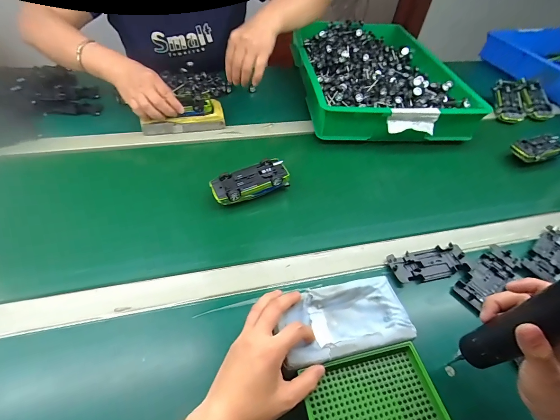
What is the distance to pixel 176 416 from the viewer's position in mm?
302

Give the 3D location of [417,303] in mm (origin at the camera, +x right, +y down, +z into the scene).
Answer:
(192, 130, 406)

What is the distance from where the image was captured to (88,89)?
67.9 cm

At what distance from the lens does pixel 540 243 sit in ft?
1.489

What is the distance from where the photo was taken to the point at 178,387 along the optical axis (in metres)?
0.315

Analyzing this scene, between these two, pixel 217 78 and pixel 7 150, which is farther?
pixel 217 78

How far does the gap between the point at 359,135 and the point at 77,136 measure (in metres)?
0.576

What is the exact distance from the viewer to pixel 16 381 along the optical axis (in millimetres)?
304

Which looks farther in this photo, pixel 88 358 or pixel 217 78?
pixel 217 78

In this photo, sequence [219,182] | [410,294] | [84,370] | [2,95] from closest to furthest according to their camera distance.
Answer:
[84,370] → [410,294] → [219,182] → [2,95]

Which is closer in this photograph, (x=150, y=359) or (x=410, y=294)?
(x=150, y=359)

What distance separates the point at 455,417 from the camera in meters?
0.318

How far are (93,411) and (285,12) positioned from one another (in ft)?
2.193

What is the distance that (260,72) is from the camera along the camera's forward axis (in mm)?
553

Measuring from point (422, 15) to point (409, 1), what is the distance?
0.365 feet

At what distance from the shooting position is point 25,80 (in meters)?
0.619

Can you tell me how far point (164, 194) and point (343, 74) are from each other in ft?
1.671

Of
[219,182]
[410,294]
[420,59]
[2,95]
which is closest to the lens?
[410,294]

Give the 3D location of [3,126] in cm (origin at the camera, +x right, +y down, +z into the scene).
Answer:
(-52.1, -15.6, 54.9)

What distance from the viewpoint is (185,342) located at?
344 mm

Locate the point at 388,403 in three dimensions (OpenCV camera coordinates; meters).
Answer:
(0.114, 0.202, 0.305)

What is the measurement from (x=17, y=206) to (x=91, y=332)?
0.356 m

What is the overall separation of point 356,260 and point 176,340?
0.875 feet
